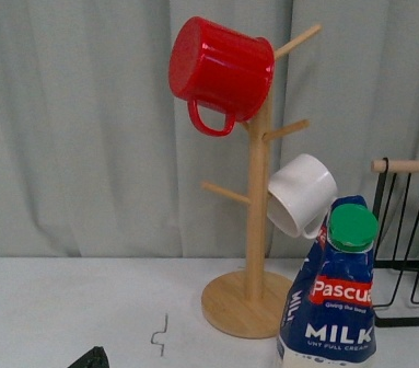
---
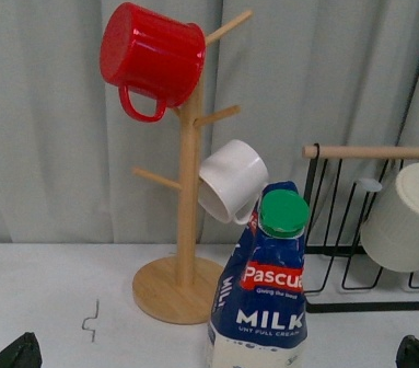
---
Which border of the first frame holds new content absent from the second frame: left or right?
left
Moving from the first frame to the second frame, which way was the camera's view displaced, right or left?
right
